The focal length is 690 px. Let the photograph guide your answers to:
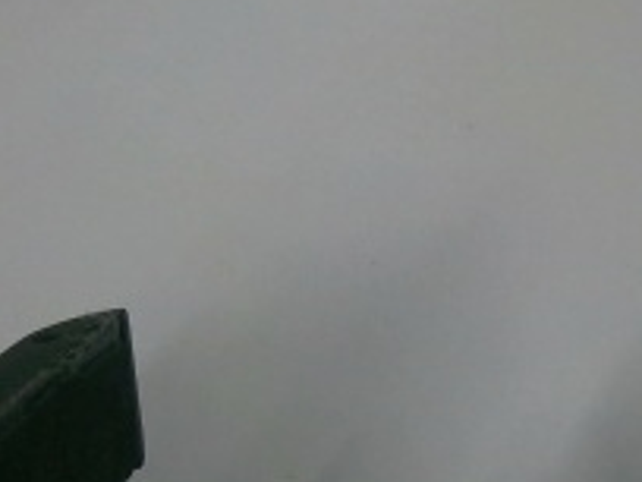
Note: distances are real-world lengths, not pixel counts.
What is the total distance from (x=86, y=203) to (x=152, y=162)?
19 millimetres

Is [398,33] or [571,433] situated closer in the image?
[571,433]

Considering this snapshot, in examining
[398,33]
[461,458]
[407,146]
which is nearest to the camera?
[461,458]

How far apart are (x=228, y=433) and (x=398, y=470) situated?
3.5cm

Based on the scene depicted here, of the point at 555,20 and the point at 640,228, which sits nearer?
the point at 640,228

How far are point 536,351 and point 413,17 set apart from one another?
0.119 m

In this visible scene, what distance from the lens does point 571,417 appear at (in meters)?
0.136

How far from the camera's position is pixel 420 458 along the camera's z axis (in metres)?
0.134

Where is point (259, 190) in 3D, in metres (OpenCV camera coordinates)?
(-0.015, -0.012, 0.178)

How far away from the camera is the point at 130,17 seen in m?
0.221

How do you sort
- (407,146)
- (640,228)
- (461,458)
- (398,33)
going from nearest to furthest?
(461,458)
(640,228)
(407,146)
(398,33)

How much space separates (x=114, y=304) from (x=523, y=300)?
93mm

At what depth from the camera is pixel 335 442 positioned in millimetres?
137

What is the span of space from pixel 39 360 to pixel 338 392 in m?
0.077

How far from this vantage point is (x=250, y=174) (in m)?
0.181

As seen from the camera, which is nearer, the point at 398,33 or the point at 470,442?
the point at 470,442

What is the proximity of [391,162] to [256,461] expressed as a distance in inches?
3.34

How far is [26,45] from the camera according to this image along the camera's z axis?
21.5 cm

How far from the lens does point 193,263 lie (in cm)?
16.6

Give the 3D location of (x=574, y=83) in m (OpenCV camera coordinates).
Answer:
(0.074, -0.046, 0.195)

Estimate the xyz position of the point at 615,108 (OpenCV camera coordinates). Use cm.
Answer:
(8.4, -3.8, 18.9)

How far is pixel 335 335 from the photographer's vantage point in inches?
5.99

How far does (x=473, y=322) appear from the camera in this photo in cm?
15.1
